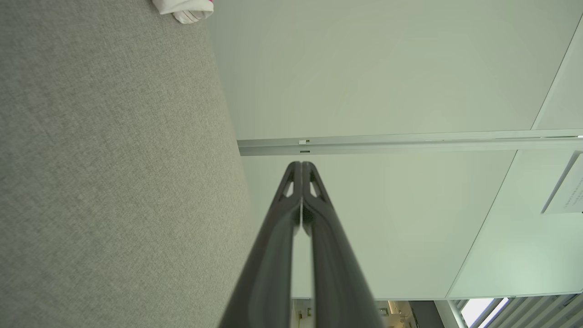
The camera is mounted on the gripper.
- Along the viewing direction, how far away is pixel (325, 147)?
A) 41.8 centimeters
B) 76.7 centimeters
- B) 76.7 centimeters
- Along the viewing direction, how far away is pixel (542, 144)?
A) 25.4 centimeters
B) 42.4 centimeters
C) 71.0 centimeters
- C) 71.0 centimeters
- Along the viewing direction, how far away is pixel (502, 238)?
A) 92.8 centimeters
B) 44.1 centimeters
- A) 92.8 centimeters
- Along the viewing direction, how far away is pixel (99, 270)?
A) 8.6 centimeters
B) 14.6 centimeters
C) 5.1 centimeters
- B) 14.6 centimeters
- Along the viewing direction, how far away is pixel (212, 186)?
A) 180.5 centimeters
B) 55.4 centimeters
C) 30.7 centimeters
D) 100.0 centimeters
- C) 30.7 centimeters
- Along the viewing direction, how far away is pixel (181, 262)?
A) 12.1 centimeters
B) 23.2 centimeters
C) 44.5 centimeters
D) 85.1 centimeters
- B) 23.2 centimeters
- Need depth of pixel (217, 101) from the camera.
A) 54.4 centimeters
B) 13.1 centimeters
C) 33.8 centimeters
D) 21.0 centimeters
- C) 33.8 centimeters
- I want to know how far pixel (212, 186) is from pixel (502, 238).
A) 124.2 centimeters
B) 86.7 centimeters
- A) 124.2 centimeters
